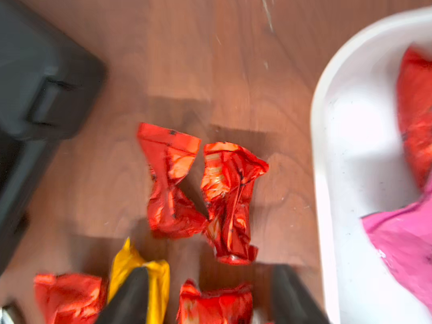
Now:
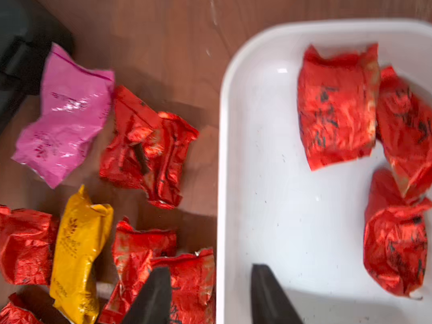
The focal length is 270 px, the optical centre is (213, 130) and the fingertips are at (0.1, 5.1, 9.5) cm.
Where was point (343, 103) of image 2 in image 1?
out of view
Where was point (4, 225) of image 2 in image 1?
[49, 296]
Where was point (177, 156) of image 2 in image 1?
[242, 195]
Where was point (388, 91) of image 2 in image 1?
out of view
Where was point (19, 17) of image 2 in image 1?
[45, 54]
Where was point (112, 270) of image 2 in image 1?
out of view
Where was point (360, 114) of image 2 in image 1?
out of view
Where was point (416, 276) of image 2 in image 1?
out of view
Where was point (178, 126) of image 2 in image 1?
[241, 159]
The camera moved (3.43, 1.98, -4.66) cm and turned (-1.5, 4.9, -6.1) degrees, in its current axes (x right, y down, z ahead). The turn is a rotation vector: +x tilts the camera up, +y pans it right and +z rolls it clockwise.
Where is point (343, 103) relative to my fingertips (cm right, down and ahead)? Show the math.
Same point in image 1: out of view, so can't triangulate
Depth by eye: about 20.6 cm
Right of the camera: about 10.0 cm
Down from the camera: about -1.9 cm
From the fingertips = (right, down, depth) - fingertips = (10.0, -1.9, 20.6) - (0.1, 5.1, 9.5) = (9.9, -7.0, 11.1) cm
If I closed now, would that point be between the fingertips? no
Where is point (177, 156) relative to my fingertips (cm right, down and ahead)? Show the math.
Same point in image 1: (242, 195)
Lens distortion: small
With the camera's turn undone = (242, 195) rotated by (1.5, -4.9, 6.1) degrees = (212, 189)
Disparity in x = 212 - 177 = 35 px
Pixels from centre = 212 - 213 = -1 px
Depth = (focal length * move right - pixels from centre * move ahead) / disparity = (270 * 3.43 - (-1) * (-4.66)) / 35 = (926.1 - 4.66) / 35 = 921.44 / 35 = 26.3 cm
Right of the camera = (x - centre x) * depth / focal length = (177 - 213) * 26.3 / 270 = -3.5 cm
Down from the camera = (y - centre y) * depth / focal length = (156 - 130) * 26.3 / 270 = 2.5 cm
From the fingertips = (right, down, depth) - fingertips = (-3.5, 2.5, 26.3) - (0.1, 5.1, 9.5) = (-3.6, -2.6, 16.8) cm
If I closed now, would that point be between the fingertips? no
